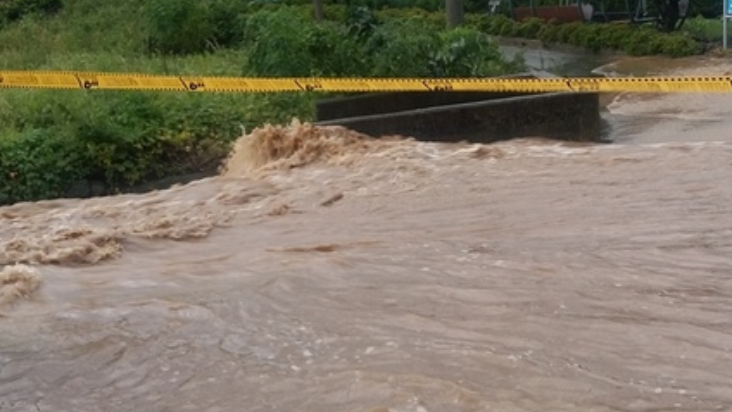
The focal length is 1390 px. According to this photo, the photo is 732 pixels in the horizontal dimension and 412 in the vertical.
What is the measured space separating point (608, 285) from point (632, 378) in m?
1.96

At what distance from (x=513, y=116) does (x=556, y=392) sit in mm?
9482

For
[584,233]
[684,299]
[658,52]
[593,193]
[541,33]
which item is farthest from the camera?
[541,33]

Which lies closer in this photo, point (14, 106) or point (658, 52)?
point (14, 106)

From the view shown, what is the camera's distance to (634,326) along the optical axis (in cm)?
682

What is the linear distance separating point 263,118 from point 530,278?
761cm

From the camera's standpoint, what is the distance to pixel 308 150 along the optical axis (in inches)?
536

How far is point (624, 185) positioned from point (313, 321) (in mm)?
5129

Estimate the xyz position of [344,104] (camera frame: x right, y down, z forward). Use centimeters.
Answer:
(-23, -109, 1491)

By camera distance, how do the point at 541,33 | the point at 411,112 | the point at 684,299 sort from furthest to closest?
1. the point at 541,33
2. the point at 411,112
3. the point at 684,299

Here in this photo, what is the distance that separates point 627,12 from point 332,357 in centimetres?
3709

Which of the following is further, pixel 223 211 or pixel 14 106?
pixel 14 106

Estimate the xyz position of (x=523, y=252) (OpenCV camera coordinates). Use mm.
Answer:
(1020, 301, 8898)

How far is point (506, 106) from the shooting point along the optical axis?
14.9m

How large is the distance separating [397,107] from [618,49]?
1537 cm

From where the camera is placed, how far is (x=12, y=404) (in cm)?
578

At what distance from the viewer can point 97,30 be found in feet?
84.0

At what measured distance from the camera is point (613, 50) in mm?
29798

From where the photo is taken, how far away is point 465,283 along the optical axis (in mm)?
8034

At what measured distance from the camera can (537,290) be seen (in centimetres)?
772

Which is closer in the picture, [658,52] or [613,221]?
[613,221]

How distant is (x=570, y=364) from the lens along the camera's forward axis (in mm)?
6122

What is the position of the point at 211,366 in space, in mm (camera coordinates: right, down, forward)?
(-701, 732, 6377)
